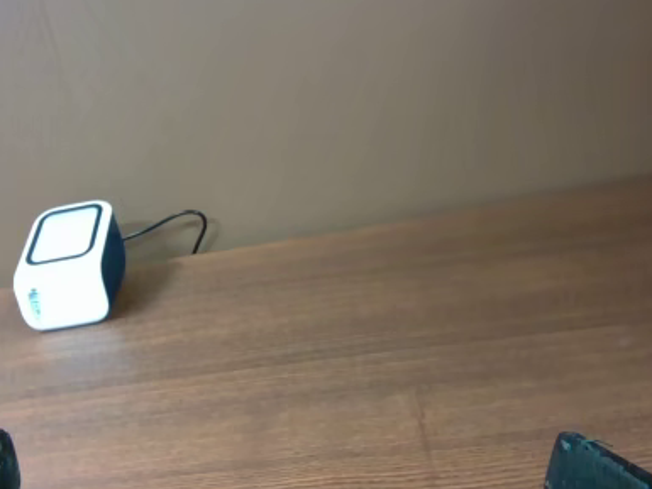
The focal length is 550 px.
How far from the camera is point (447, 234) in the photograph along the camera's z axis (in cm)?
58.4

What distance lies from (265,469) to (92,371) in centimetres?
20.3

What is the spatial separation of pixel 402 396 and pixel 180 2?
42.6 centimetres

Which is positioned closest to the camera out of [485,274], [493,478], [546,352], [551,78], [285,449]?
[493,478]

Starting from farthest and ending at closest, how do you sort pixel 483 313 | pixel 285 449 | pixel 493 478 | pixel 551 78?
1. pixel 551 78
2. pixel 483 313
3. pixel 285 449
4. pixel 493 478

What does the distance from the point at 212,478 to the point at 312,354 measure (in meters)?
0.129

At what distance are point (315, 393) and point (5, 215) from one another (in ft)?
1.498

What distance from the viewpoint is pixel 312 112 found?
1.939ft

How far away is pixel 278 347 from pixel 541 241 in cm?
27.7

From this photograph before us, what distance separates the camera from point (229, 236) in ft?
2.121

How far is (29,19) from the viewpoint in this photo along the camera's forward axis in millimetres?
531

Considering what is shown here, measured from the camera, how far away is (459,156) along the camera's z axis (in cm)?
62.2

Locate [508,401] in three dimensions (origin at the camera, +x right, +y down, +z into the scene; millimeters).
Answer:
(115, 100, 356)

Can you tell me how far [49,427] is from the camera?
1.281 feet

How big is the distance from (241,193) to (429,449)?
0.381 meters

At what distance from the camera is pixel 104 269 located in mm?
521

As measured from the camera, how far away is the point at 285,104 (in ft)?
1.921

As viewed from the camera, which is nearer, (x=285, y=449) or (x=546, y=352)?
(x=285, y=449)

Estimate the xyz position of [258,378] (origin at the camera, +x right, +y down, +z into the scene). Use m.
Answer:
(-0.052, 0.101, 0.412)

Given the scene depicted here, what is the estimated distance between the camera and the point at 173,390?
41.3 centimetres

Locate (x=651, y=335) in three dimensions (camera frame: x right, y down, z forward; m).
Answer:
(0.224, 0.063, 0.394)

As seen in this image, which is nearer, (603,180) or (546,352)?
(546,352)

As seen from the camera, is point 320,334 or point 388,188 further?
point 388,188
